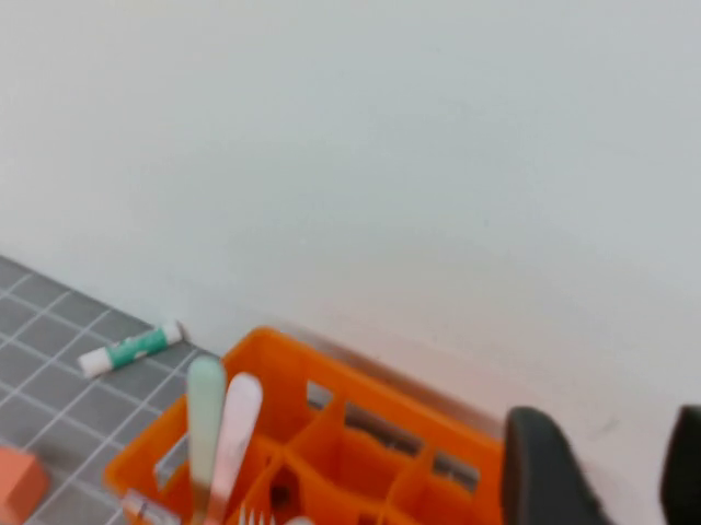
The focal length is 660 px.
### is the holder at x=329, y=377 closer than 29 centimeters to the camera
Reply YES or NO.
NO

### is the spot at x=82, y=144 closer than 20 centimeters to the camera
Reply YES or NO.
NO

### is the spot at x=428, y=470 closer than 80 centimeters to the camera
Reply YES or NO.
YES

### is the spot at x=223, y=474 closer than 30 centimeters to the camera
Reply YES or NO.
NO

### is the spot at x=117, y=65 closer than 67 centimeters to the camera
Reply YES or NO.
YES

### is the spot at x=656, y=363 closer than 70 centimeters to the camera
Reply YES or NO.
YES

